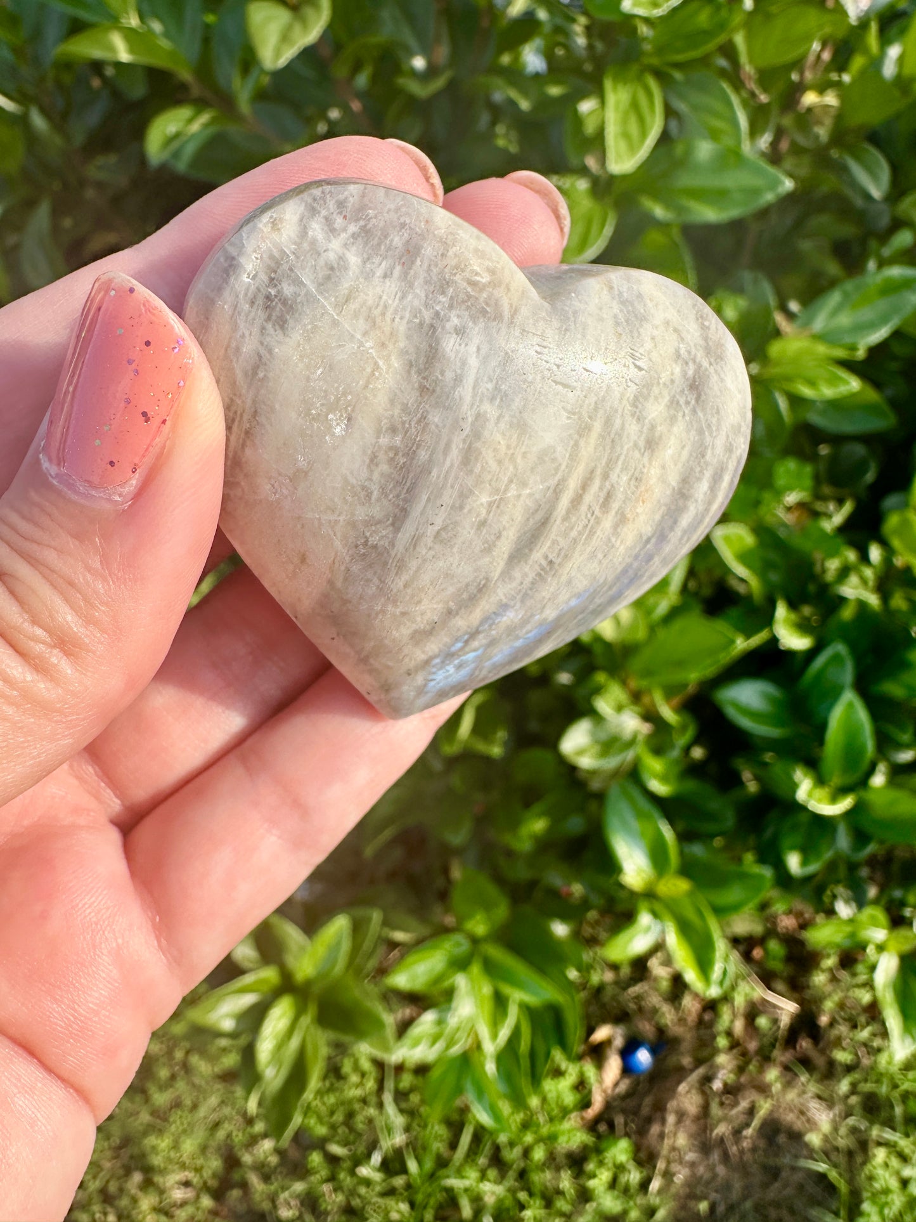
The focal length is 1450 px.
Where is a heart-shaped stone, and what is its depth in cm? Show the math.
Position in the image: (453, 434)
Edges: (184, 312), (707, 527)
Span in the image = sqrt((707 - 184)**2 + (527 - 312)**2) = 565 px
Actual span ~ 6.0 cm
Depth = focal length * actual span / span in the image = 1450 * 6.0 / 565 = 15.4 cm
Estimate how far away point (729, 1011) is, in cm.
22.7
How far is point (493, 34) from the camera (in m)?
0.19
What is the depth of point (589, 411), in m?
0.15
